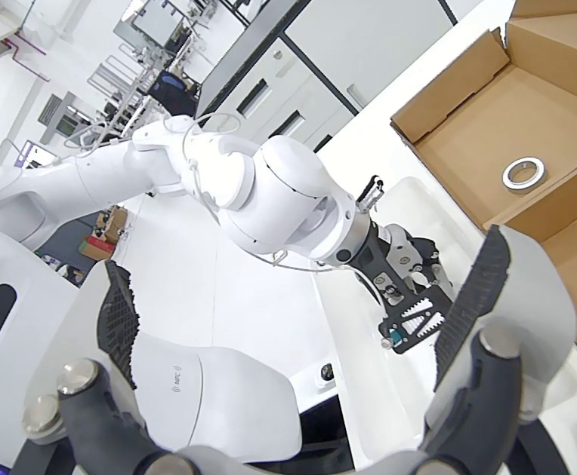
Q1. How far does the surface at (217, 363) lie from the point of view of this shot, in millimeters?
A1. The surface at (217, 363) sits about 560 millimeters away.

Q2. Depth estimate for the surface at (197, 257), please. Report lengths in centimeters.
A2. 335.5 centimeters from the camera.

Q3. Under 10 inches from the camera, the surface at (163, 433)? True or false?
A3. False.

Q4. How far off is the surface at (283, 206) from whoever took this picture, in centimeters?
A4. Depth: 32.1 centimeters.

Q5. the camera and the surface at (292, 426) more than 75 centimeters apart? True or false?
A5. False.

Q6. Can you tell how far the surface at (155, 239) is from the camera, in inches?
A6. Close to 177.2 inches.

